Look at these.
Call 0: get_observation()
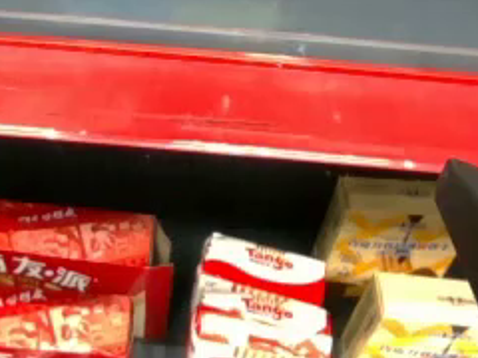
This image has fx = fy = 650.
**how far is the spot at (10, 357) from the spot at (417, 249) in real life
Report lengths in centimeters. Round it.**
35

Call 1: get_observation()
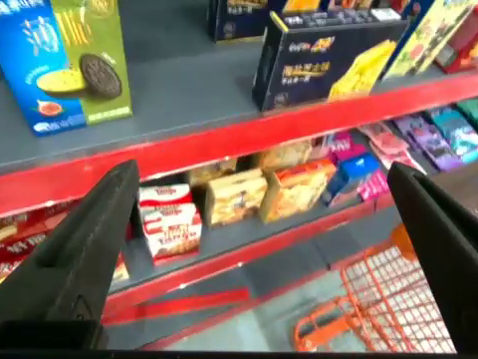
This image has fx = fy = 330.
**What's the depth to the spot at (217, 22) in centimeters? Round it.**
43

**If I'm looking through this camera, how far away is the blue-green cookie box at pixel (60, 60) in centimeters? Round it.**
27

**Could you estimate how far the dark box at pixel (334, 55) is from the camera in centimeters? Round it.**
35

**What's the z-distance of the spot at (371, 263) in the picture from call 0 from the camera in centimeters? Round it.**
60

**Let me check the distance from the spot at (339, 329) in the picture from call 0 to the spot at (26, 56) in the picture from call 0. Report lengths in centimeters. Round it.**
44

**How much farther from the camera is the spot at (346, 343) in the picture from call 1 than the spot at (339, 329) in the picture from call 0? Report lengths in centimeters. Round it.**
45

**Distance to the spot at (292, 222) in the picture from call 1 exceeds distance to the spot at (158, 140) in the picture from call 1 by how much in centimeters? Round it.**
42

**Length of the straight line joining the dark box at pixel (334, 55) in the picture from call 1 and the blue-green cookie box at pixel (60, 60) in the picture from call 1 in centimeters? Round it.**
26

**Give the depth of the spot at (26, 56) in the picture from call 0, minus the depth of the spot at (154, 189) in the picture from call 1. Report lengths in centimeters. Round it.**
-37

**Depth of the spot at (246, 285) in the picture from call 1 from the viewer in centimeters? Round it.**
103

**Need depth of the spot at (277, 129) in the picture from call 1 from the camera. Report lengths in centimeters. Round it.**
39

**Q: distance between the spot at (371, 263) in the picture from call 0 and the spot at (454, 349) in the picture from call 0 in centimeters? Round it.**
10

